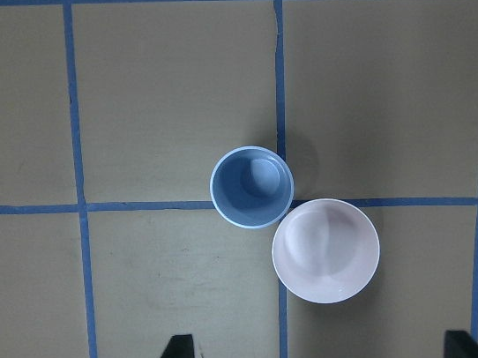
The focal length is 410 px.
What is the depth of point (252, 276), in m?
0.501
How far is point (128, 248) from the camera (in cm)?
49.8
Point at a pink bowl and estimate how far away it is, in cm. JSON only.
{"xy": [325, 250], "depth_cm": 49.5}
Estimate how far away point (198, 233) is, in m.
0.495
